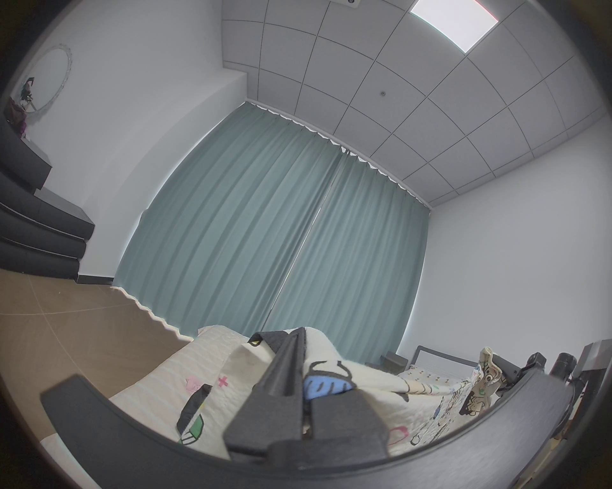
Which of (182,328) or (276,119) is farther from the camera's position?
(276,119)

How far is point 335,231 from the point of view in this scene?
1.79 meters

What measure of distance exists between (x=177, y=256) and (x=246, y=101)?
2280 millimetres

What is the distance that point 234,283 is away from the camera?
146.6 centimetres

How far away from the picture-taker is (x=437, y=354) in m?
1.16

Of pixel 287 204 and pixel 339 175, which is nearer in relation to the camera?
pixel 287 204

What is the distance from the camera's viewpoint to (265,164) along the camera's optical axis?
1.75 meters

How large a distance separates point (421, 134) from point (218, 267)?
8.486 ft

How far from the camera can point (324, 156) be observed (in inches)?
76.99

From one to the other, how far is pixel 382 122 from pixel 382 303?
211.5cm

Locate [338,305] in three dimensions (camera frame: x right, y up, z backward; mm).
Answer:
(359, -637, -1654)

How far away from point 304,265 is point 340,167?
1.32m

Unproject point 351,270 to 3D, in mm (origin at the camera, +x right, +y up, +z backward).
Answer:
(514, -280, -1757)

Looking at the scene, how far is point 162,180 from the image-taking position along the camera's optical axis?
1.35m

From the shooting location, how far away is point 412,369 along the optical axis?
1214mm

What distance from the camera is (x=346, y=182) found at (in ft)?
6.41

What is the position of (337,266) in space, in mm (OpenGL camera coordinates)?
(350, -231, -1726)

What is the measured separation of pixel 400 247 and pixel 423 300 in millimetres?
737

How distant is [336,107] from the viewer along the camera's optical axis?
1589 millimetres

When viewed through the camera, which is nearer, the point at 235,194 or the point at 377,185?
the point at 235,194

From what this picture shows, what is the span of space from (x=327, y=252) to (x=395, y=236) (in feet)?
3.29
